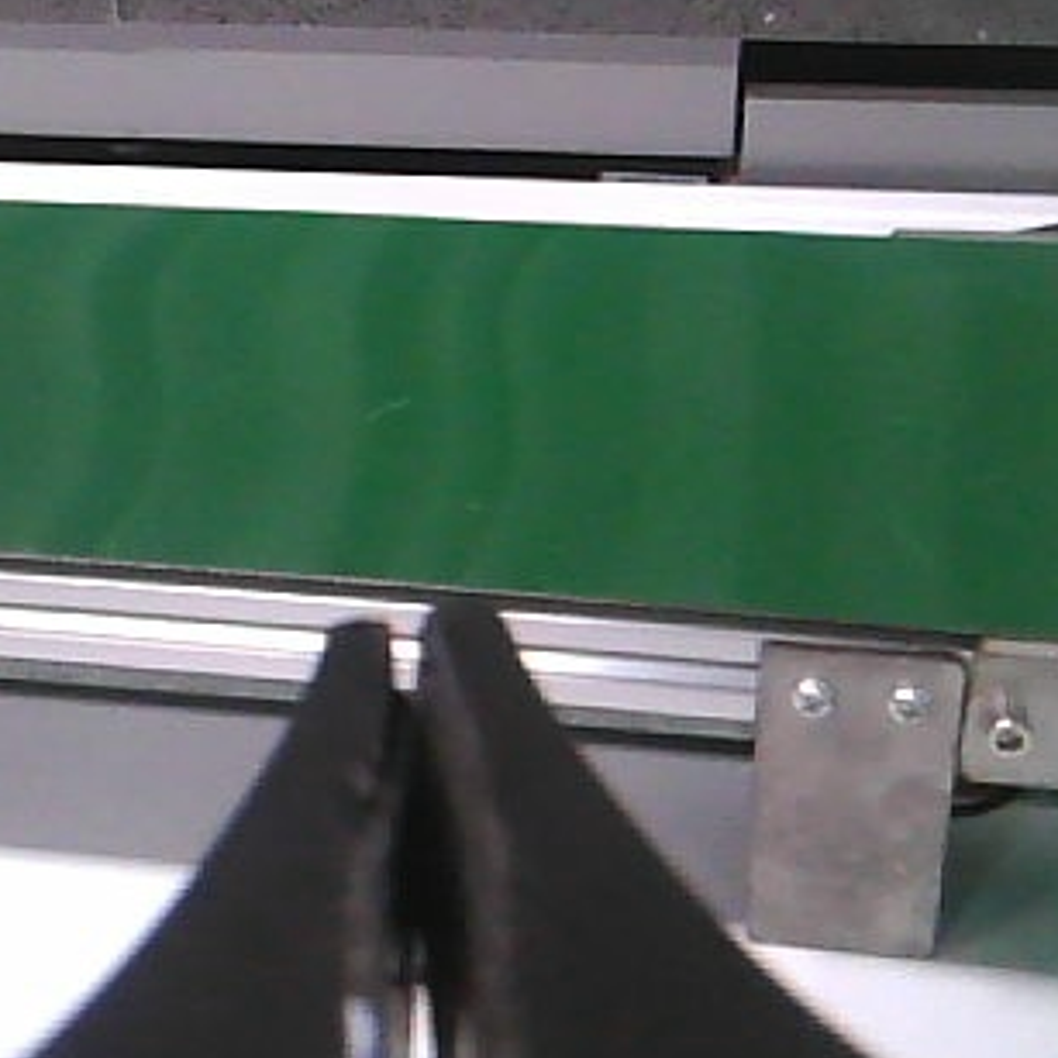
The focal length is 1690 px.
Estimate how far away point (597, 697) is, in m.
0.303
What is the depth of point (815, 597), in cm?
29.8
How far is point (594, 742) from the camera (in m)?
0.356
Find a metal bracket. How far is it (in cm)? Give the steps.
Location: (859, 718)
Endpoints: (754, 784), (950, 805)
Size in the image = sqrt((950 - 754)^2 + (805 - 784)^2) = 197 px
Actual size ≈ 3.3 cm
Depth = focal length * actual size / size in the image = 1690 * 3.3 / 197 = 28.3 cm
